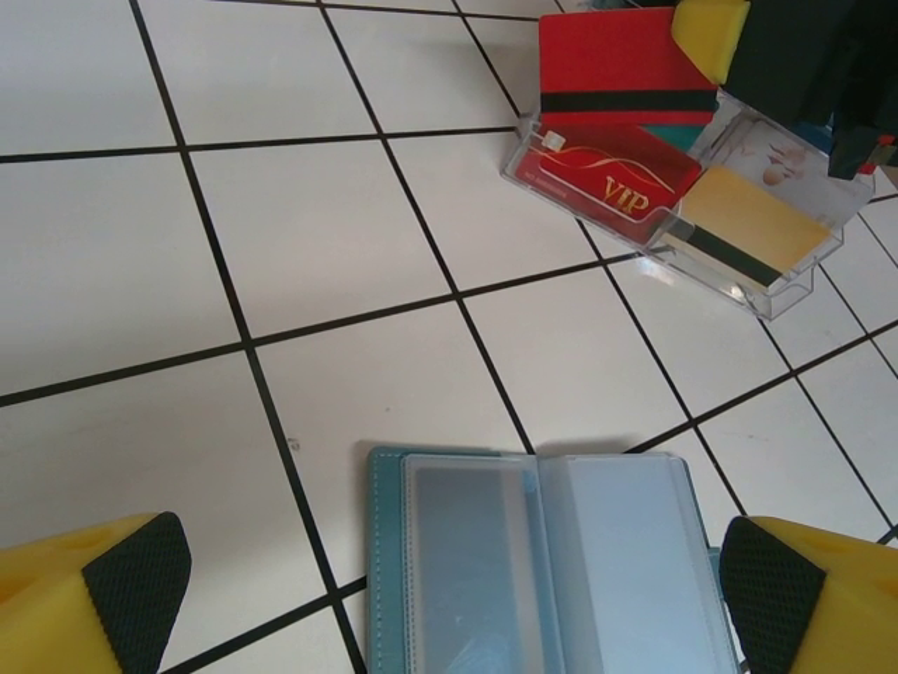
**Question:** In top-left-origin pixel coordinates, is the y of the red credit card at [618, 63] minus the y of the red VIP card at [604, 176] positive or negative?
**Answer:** Negative.

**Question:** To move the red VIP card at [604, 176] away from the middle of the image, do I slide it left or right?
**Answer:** Right.

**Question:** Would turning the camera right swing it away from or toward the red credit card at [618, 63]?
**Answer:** Toward.

